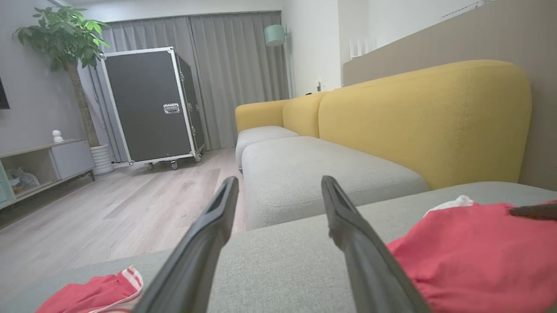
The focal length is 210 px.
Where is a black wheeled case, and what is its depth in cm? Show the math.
Location: (150, 104)
Opposite edges: (142, 49), (167, 161)
Apparent size = sqrt((167 - 142)^2 + (161 - 49)^2) = 115 px
Actual size: about 116.6 cm
Depth = focal length * actual size / apparent size = 210 * 116.6 / 115 = 212.9 cm
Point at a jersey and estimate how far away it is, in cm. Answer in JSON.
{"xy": [100, 291], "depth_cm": 23.2}
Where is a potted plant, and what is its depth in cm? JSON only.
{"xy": [65, 39], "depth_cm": 209.9}
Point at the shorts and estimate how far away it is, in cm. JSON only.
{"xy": [470, 252], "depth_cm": 21.1}
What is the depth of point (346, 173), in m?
0.685
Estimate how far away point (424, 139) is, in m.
0.706
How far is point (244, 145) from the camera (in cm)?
170.6
